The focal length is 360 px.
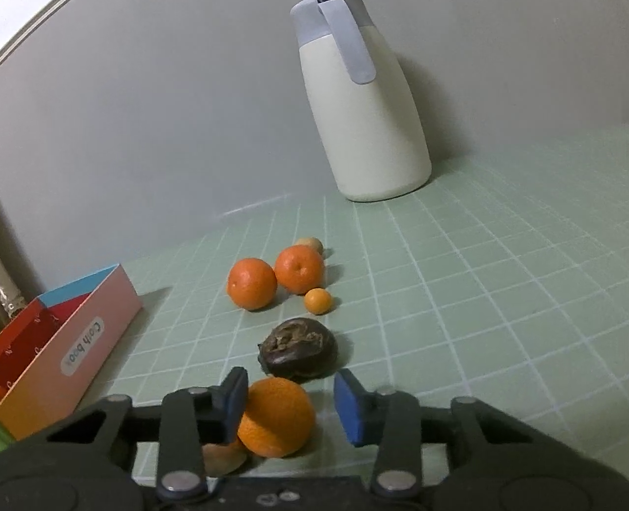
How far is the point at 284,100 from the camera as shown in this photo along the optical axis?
1.745 feet

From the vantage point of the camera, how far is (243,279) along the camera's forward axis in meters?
0.29

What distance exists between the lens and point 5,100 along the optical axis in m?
0.53

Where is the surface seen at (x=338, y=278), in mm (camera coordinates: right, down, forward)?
(21, 20, 314)

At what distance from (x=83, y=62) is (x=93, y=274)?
1.402ft

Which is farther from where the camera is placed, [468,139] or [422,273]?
[468,139]

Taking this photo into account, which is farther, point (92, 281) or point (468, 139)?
point (468, 139)

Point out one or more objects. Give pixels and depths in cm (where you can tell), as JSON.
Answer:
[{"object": "dark brown wrinkled fruit", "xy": [299, 348], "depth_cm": 20.2}, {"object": "pale roundish fruit", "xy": [223, 456], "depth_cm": 14.8}, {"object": "grey lid", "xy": [311, 22], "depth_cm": 37.5}, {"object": "tabletop", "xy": [520, 299], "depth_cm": 21.0}, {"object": "small tan fruit", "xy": [316, 244]}, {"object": "orange", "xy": [277, 422], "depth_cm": 14.9}]

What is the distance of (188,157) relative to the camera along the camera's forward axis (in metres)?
0.58

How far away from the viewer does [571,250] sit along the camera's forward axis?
9.17 inches

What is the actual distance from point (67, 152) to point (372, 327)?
667 millimetres

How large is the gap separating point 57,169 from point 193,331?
552 millimetres

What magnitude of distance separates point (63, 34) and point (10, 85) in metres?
0.18

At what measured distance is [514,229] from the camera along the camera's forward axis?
0.29m

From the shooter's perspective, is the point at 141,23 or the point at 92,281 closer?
the point at 92,281

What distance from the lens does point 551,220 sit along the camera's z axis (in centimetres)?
28.0

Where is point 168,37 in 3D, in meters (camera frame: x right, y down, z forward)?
(-0.230, -0.365, 0.490)

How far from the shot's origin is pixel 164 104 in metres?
0.54
